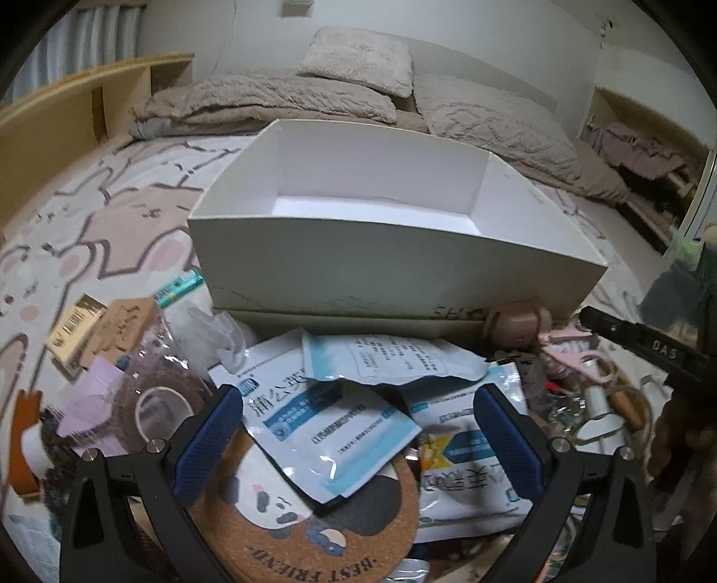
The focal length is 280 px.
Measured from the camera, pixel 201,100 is 51.4 centimeters away.
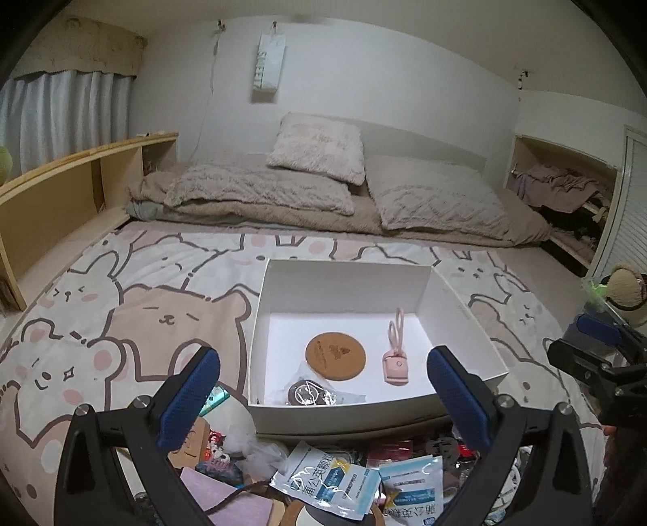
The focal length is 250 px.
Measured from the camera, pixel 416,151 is 114.3 centimeters away.
